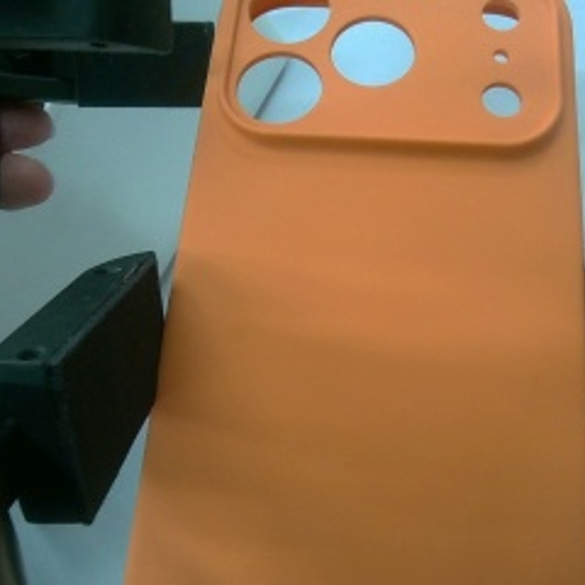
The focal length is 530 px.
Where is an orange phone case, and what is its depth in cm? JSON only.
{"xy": [366, 457], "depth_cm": 7.9}
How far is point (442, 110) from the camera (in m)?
0.092
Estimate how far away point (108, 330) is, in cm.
6.8
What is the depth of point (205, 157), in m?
0.094
